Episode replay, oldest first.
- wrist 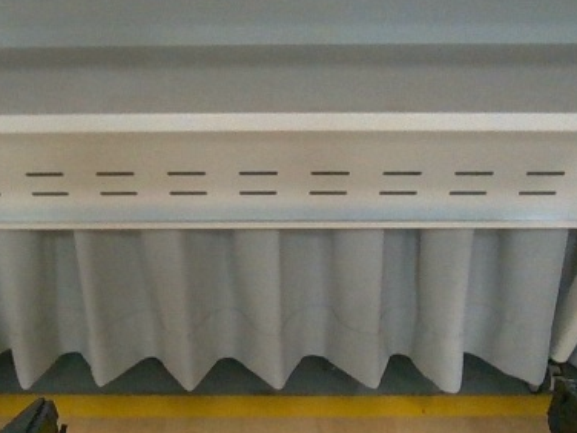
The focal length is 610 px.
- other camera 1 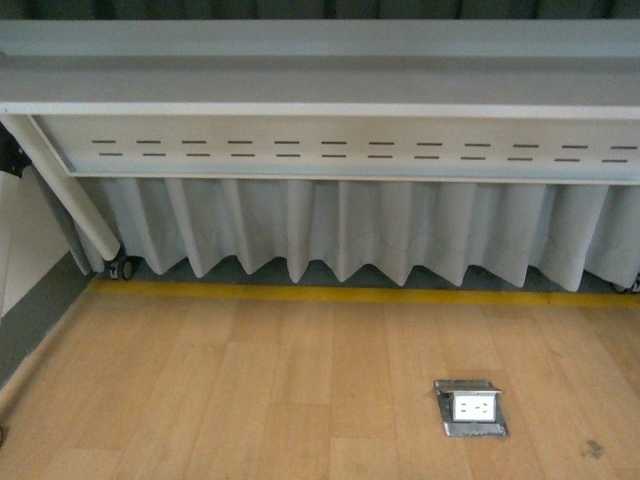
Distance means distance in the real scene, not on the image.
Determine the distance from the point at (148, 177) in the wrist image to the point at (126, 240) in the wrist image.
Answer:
0.113 metres
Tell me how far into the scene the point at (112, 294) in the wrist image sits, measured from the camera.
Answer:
0.910 metres
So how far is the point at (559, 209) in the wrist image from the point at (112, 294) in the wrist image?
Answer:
0.639 metres
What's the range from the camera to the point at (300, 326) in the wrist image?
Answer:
0.941 metres
